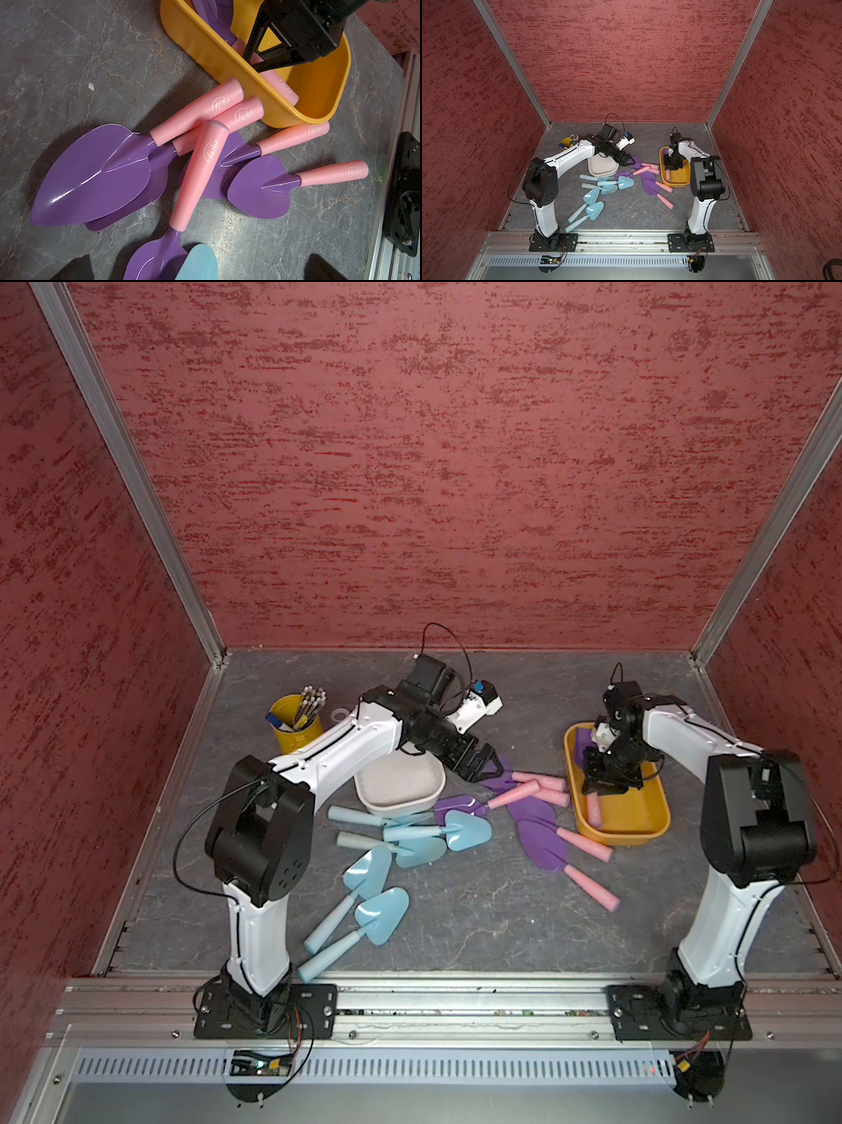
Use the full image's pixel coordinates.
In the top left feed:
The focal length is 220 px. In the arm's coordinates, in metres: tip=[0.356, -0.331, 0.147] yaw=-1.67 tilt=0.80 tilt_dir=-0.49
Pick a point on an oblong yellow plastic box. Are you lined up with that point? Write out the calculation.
Oblong yellow plastic box: pixel (183, 33)
Spot straight below the gripper: (145, 230)
Error right in the picture: about 0.024 m
Error up in the picture: about 0.191 m
Picture right, in the arm's axes = (cos(yaw), sin(yaw)) = (cos(-1.67), sin(-1.67)) = (-0.099, -0.995)
Picture up, in the arm's axes = (-sin(yaw), cos(yaw)) = (0.995, -0.099)
Move = error right * picture right + error up * picture up = 0.024 * (-0.099, -0.995) + 0.191 * (0.995, -0.099) = (0.188, -0.043) m
Goal = tip + move = (0.356, -0.331) + (0.188, -0.043) = (0.544, -0.374) m
Distance to move = sqrt(0.188^2 + (-0.043)^2) = 0.193 m
Lined up (within 0.02 m)? 0.193 >= 0.02, so no
